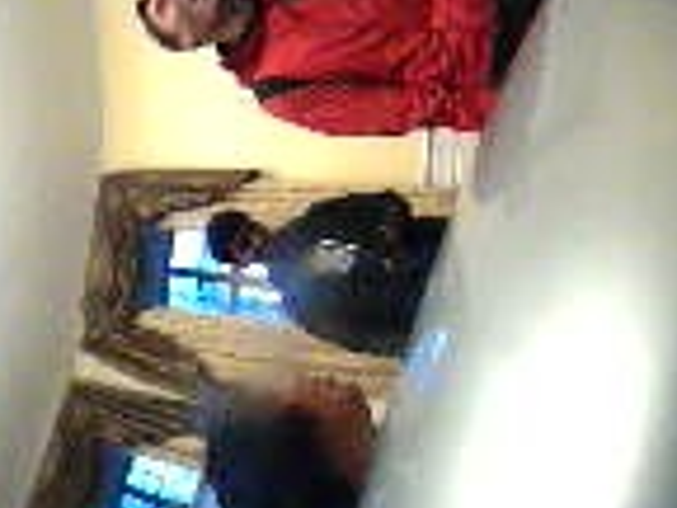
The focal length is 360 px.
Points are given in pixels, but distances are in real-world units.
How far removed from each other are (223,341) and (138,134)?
172.7cm

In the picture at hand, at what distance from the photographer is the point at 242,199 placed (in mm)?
2550

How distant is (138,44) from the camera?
88.51 inches

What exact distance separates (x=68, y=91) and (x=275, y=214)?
1904 mm

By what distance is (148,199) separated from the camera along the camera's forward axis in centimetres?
261.0

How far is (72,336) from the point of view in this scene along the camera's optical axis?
8.835 feet

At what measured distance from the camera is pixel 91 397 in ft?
8.33

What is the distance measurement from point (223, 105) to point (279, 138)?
477mm

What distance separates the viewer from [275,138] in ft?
8.09

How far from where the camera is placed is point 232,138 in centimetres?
251.4

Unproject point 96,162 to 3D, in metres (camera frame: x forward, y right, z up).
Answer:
(2.711, -2.067, 0.703)

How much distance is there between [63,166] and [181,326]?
153.8 centimetres

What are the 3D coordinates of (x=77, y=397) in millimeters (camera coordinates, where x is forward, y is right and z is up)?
(2538, -2107, -1222)

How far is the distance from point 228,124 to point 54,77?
1411 mm

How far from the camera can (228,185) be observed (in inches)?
99.73

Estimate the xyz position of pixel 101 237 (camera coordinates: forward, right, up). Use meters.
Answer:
(2.662, -1.910, 0.076)

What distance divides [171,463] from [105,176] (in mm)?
2266

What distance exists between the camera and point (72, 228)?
260.1cm
